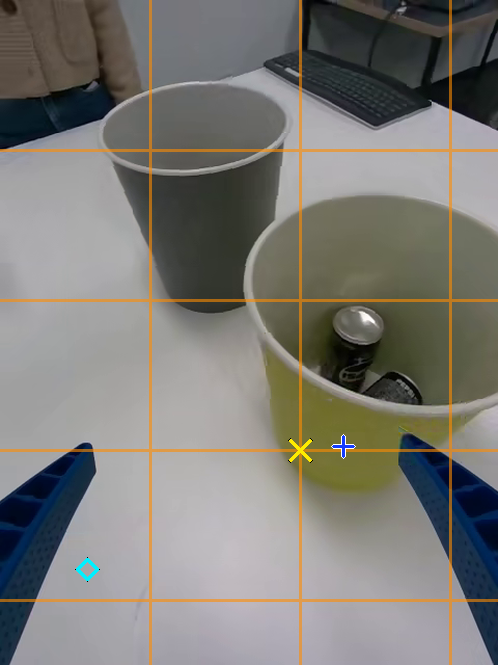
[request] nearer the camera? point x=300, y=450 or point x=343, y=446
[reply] point x=343, y=446
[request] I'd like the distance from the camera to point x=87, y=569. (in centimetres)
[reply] roughly 36.9 cm
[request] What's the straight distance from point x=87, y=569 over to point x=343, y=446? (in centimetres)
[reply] roughly 26.4 cm
